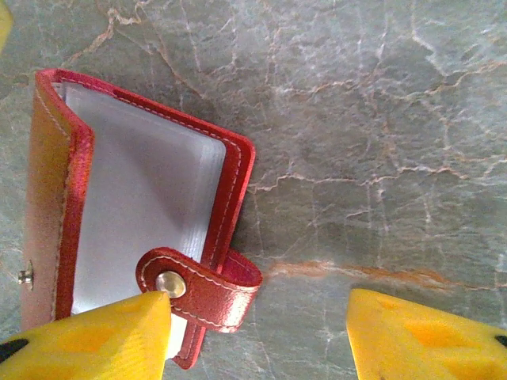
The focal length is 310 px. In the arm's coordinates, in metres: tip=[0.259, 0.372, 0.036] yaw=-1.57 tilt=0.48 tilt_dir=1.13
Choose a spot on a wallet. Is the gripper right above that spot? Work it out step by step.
Wallet: pixel (136, 186)
Spot straight below the gripper: (263, 296)
Offset right in the image ≈ -0.045 m
Offset up in the image ≈ 0.032 m
Image right, in the arm's axes = (cos(yaw), sin(yaw)) = (cos(-1.57), sin(-1.57)) = (0.001, -1.000)
Image up, in the arm's axes = (-sin(yaw), cos(yaw)) = (1.000, 0.001)
Move = offset right × image right + offset up × image up = -0.045 × (0.001, -1.000) + 0.032 × (1.000, 0.001) = (0.032, 0.045) m
New position = tip + move = (0.259, 0.372) + (0.032, 0.045) = (0.291, 0.417) m
Length of the move = √(0.032² + 0.045²) = 0.055 m
Lined up (within 0.02 m)? 0.055 ≥ 0.02, so no
